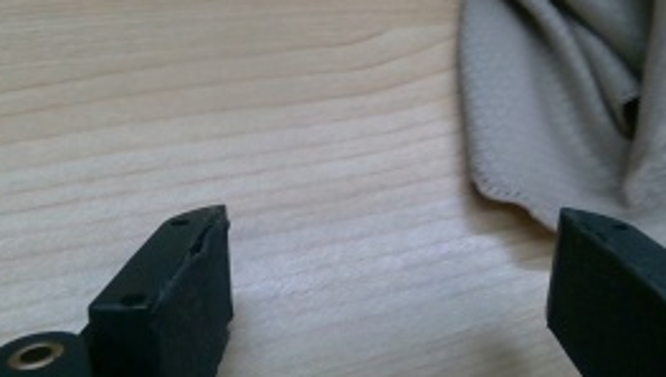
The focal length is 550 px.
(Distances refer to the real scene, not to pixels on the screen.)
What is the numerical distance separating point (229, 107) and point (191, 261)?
6.9 centimetres

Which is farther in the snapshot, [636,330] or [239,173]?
[239,173]

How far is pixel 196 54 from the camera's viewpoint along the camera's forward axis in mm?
147

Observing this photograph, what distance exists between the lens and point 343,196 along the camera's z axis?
0.126 metres

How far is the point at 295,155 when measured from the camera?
0.132 m

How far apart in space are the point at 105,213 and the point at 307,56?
67 millimetres

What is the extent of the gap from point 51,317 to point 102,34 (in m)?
0.079

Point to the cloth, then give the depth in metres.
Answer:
(664, 89), 0.117 metres

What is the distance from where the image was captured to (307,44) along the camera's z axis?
15.3cm

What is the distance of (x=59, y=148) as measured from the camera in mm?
127

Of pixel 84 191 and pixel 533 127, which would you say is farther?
pixel 533 127

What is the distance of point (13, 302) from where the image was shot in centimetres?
10.6

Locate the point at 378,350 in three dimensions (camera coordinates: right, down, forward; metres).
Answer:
(0.009, 0.032, 0.107)

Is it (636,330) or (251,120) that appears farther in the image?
(251,120)

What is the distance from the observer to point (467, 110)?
0.142m

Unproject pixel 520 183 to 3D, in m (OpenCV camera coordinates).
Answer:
(0.044, -0.001, 0.128)

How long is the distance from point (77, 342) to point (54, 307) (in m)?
0.048

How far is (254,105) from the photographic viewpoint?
0.139m
